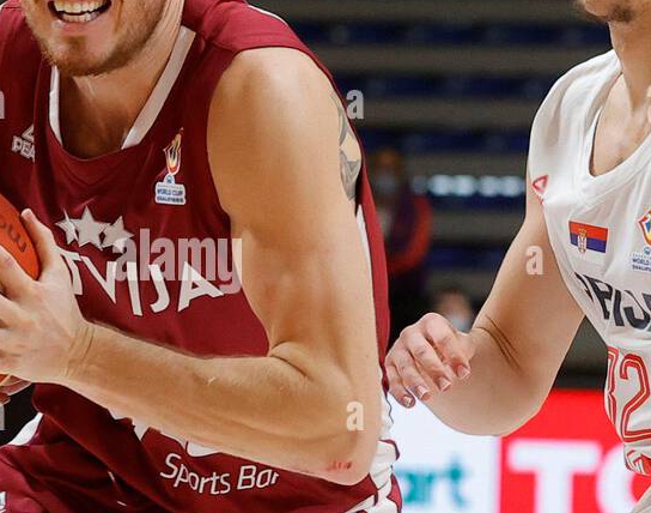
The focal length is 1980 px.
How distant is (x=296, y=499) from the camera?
313 cm

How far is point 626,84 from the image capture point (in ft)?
11.8

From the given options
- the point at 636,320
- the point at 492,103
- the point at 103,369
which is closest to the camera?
the point at 103,369

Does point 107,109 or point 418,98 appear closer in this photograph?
point 107,109

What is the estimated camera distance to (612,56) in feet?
12.1

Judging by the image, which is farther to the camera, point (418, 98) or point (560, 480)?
point (418, 98)

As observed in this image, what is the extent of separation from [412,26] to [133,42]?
11.4 metres

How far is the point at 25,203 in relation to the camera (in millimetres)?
3116

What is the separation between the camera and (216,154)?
9.70 feet

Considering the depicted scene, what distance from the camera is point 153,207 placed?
2.99m

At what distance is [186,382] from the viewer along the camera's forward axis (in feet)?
9.10

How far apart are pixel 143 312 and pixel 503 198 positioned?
34.0 ft

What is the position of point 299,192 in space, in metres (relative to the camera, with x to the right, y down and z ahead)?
(-0.04, -0.09, 2.86)

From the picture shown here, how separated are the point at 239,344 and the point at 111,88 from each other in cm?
45

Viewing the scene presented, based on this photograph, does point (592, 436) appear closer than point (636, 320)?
No

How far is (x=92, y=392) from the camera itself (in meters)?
2.77

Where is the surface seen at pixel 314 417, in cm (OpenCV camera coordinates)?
(-2, 23, 278)

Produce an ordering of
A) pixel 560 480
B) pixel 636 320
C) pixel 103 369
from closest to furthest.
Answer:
pixel 103 369
pixel 636 320
pixel 560 480

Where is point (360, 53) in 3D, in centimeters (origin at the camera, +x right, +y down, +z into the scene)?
(24, -142, 1401)

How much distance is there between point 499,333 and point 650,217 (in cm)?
46

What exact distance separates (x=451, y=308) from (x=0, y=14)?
6669 millimetres

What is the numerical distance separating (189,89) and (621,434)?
1.04m

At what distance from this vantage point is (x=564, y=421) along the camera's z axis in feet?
29.2
